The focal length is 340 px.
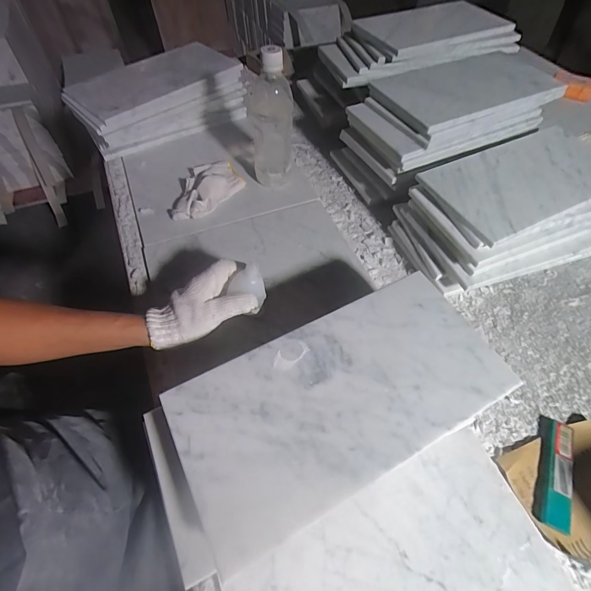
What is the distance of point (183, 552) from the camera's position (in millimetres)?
281

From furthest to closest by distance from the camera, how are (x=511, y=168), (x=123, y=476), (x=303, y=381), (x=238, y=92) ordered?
(x=238, y=92), (x=511, y=168), (x=123, y=476), (x=303, y=381)

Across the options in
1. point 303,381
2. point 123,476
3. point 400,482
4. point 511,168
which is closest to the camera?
point 303,381

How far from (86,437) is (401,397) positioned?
41.2 cm

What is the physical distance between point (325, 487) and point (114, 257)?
1.695 metres

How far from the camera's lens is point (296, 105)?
0.781 m

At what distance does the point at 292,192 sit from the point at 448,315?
36.7 cm

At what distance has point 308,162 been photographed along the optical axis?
26.71 inches

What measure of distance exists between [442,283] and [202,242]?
36.8 cm

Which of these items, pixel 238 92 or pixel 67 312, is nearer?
pixel 67 312

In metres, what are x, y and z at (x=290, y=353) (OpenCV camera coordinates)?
(-0.005, 0.056, 0.329)

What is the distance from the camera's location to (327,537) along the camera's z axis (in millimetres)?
329

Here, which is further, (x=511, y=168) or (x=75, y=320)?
(x=511, y=168)

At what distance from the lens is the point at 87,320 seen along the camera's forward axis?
37.7cm

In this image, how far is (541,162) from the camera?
20.24 inches

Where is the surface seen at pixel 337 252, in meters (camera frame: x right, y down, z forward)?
(0.066, -0.068, 0.534)

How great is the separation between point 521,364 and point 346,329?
27.5cm

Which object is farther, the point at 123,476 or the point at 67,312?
the point at 123,476

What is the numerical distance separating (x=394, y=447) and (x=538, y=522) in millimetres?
202

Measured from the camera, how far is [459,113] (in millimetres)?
523

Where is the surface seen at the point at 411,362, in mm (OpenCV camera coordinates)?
(113, 66, 330)

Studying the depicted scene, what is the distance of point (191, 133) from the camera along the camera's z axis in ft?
2.302

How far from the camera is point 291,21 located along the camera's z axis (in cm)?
141.3
